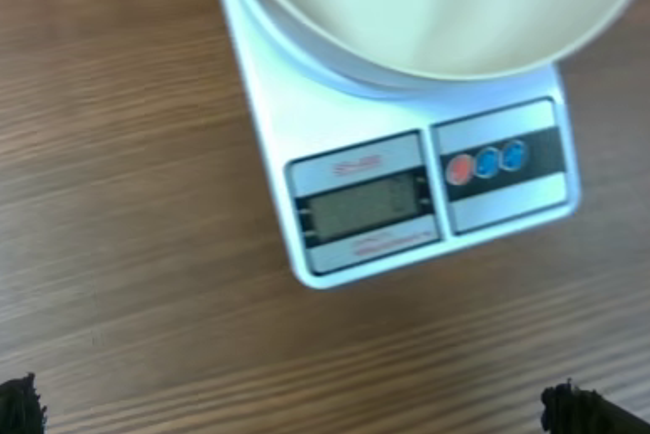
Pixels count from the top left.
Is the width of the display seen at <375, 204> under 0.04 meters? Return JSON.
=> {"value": true}
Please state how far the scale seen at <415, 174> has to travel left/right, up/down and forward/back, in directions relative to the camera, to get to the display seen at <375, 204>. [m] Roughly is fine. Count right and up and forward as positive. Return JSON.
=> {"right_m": -0.02, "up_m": -0.01, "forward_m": 0.00}
